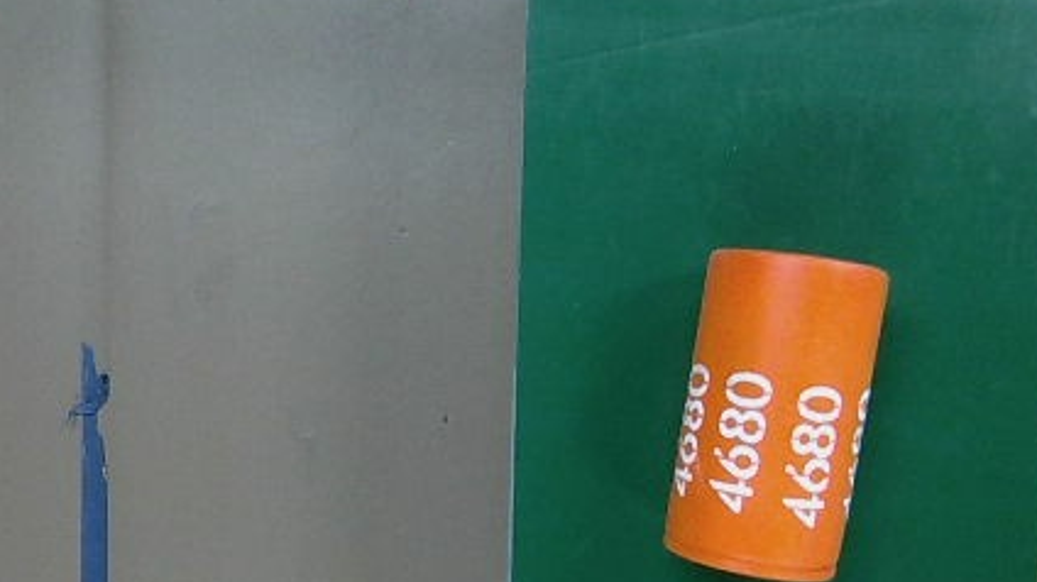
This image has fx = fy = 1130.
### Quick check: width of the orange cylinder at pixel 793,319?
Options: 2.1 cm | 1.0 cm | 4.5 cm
4.5 cm

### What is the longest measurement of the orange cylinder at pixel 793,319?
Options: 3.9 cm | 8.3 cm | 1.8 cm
8.3 cm

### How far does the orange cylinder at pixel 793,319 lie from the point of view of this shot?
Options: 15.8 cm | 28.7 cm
28.7 cm

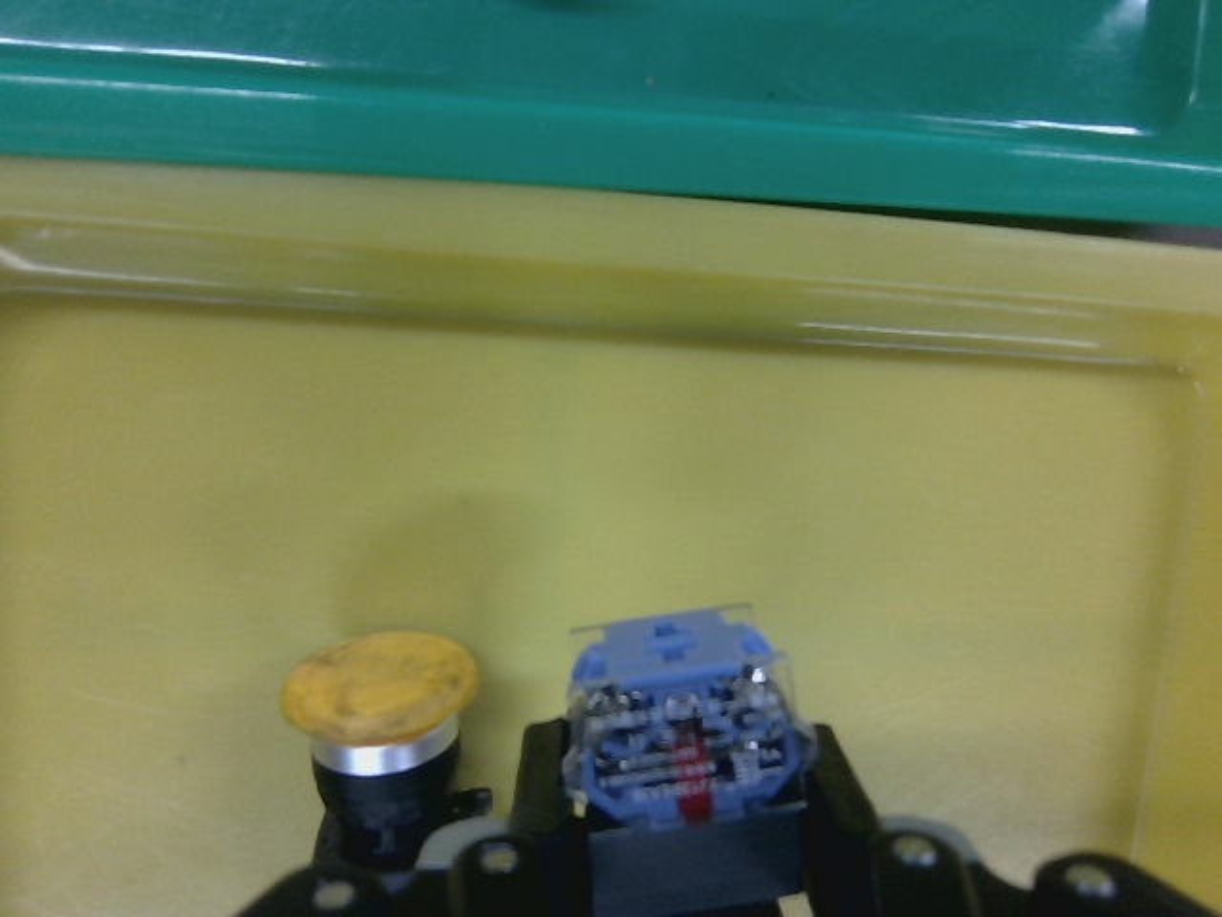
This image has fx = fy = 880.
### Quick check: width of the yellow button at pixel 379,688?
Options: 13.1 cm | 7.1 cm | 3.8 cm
3.8 cm

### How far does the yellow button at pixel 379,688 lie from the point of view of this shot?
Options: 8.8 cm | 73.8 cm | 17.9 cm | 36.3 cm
17.9 cm

